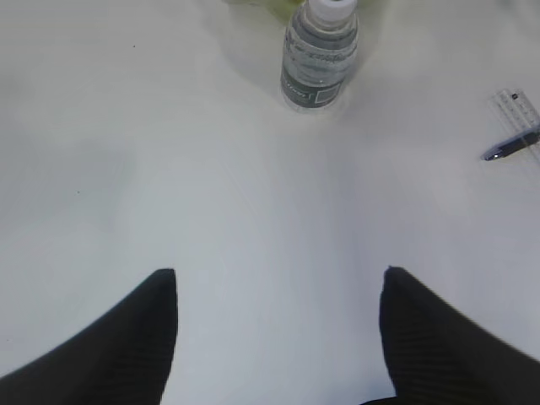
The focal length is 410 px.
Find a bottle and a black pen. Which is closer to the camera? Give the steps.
Bottle: at (321, 35), depth ≈ 29.6 cm
Black pen: at (526, 139), depth ≈ 42.6 cm
Comparison: 29.6 < 42.6
Closer: bottle
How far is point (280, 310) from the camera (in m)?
0.41
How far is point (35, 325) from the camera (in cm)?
40.4
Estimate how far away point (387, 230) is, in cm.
41.7
